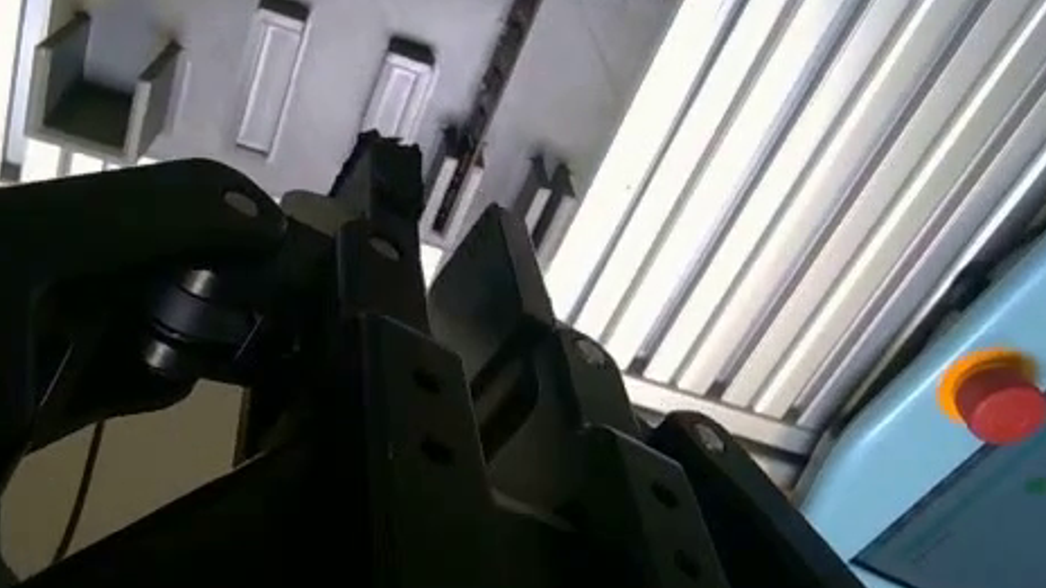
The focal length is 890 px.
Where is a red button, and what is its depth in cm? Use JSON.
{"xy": [1002, 406], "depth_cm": 33.8}
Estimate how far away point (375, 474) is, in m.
0.074
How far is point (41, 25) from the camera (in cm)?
32.5
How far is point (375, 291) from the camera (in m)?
0.105
